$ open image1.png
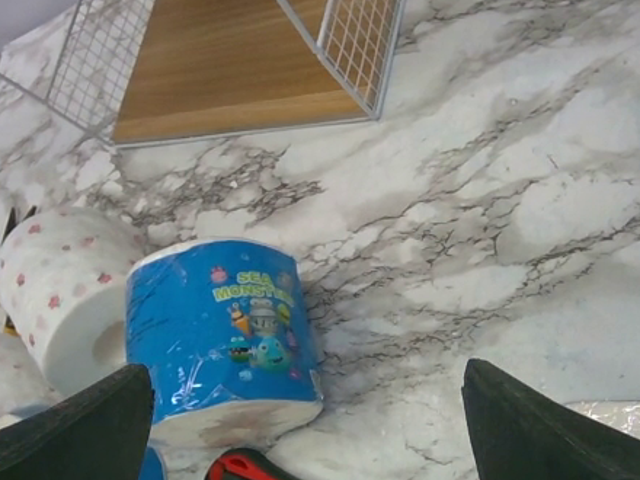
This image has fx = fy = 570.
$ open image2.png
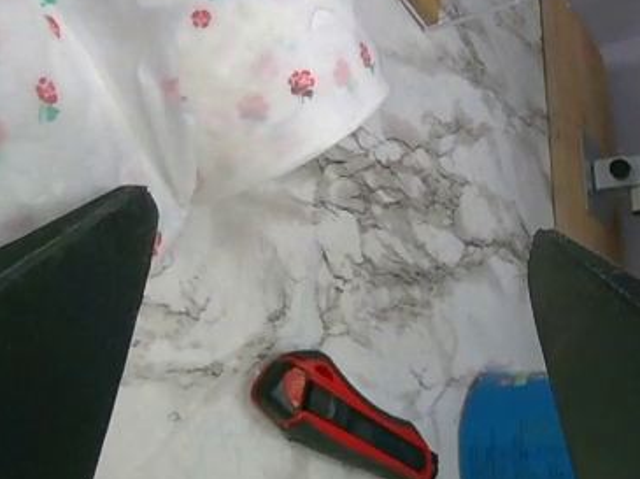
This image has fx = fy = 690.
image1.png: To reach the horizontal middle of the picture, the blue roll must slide right.
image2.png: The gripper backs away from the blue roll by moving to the left.
